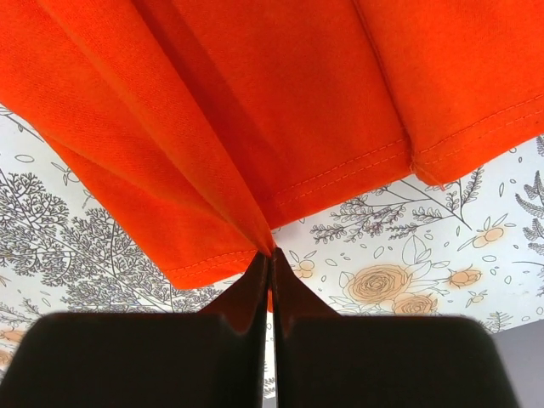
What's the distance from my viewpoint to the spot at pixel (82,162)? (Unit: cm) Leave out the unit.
13.9
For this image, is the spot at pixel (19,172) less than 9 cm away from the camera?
Nope.
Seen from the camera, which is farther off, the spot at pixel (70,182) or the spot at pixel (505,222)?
spot at pixel (505,222)
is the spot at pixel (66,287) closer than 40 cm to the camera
Yep.
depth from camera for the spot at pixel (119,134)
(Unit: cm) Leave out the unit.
12.9
